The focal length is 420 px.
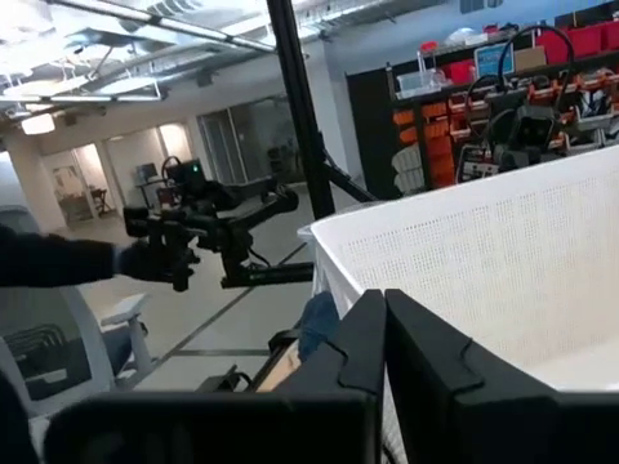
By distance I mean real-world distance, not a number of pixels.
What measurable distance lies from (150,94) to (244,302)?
347.2cm

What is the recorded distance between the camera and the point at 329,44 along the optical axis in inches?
217.13

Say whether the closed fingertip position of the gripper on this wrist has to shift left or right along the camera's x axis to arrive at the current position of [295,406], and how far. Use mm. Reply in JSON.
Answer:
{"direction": "left", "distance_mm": 20}

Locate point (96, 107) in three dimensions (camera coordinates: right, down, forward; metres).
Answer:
(-2.656, -1.555, 5.406)

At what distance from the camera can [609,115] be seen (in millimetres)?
1994

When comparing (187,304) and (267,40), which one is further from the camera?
(267,40)

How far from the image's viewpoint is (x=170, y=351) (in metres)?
2.82

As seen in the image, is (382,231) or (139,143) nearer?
(382,231)

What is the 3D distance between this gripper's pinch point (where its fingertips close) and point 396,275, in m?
0.29

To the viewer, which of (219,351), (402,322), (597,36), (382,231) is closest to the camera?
(402,322)

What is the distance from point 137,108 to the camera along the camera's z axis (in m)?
5.46

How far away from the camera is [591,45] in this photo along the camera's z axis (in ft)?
6.46

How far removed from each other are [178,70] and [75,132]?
58.51 inches

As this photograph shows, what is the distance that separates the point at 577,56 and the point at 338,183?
75.66 inches

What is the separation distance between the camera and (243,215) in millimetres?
963

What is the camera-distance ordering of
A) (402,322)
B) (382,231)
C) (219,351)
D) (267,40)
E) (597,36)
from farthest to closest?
(267,40), (219,351), (597,36), (382,231), (402,322)

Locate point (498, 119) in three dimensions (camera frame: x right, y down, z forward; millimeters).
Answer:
(277, -165, 593)

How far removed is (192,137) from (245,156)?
2.337 ft

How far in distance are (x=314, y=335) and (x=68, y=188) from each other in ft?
18.80

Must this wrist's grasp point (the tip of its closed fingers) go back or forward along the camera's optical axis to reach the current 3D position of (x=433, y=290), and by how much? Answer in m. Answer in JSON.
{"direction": "forward", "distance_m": 0.288}

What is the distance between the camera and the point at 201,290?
3.91 m

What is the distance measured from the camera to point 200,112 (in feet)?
18.22

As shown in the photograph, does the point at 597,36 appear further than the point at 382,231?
Yes

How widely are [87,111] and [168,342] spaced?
3.77 m

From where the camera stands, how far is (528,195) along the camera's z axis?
39.8 cm

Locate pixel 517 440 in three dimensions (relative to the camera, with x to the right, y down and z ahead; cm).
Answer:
(2.1, 2.1, 3.9)

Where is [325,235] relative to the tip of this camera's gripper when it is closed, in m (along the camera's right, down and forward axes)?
(-0.004, -0.016, 0.260)
